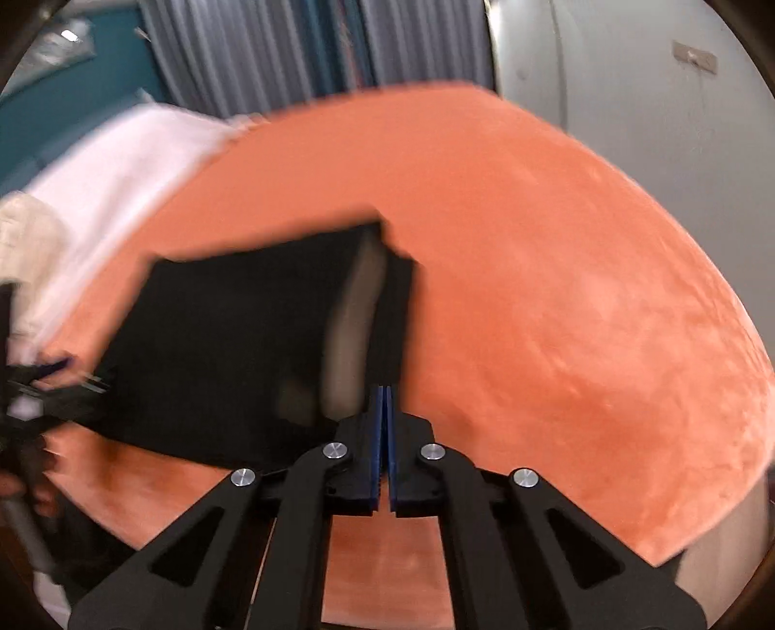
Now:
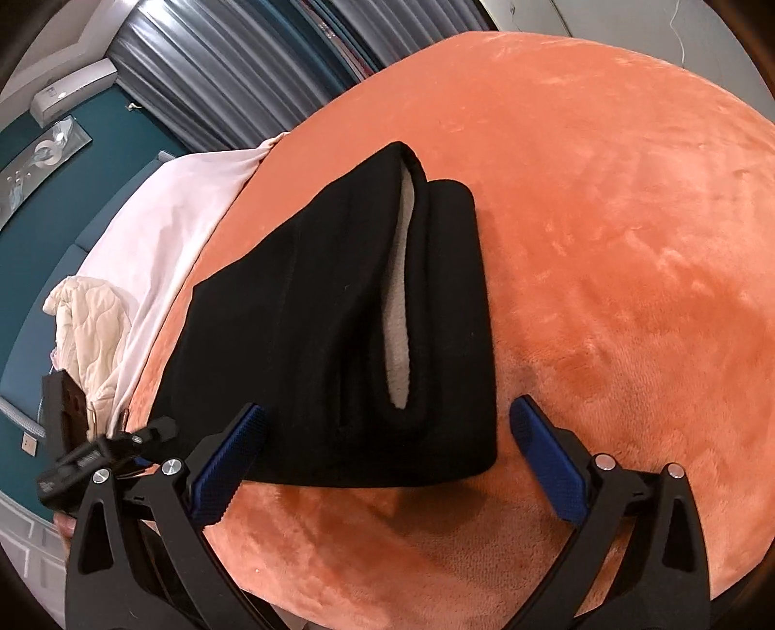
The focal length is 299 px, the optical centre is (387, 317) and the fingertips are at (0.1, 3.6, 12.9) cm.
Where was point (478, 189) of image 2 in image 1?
[425, 265]
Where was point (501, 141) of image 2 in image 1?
[459, 224]
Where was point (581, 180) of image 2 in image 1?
[511, 284]
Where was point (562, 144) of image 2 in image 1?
[508, 245]
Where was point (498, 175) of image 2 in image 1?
[446, 257]
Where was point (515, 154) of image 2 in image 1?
[466, 242]
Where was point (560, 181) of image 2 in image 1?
[494, 280]
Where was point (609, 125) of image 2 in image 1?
[554, 237]
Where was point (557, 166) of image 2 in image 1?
[496, 265]
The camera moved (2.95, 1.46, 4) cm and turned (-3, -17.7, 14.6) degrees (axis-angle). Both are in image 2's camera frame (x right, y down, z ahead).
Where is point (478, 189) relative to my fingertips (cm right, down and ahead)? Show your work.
Same point in image 1: (425, 265)
Lens distortion: too large to triangulate
Depth by eye ≈ 18.2 cm
Right of the camera ≈ 6.1 cm
Down from the camera ≈ -8.6 cm
Offset = (right, down, depth) − fingertips = (6.1, -8.6, 18.2) − (0.1, 3.6, 12.9) = (6.0, -12.2, 5.3) cm
If I closed now, would that point be between the fingertips? no
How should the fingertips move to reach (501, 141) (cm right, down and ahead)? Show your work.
Same point in image 1: (459, 224)
Lens distortion: too large to triangulate
Depth by eye ≈ 20.0 cm
Right of the camera ≈ 9.2 cm
Down from the camera ≈ -14.3 cm
Offset = (right, down, depth) − fingertips = (9.2, -14.3, 20.0) − (0.1, 3.6, 12.9) = (9.1, -17.9, 7.1) cm
If I closed now, would that point be between the fingertips? no
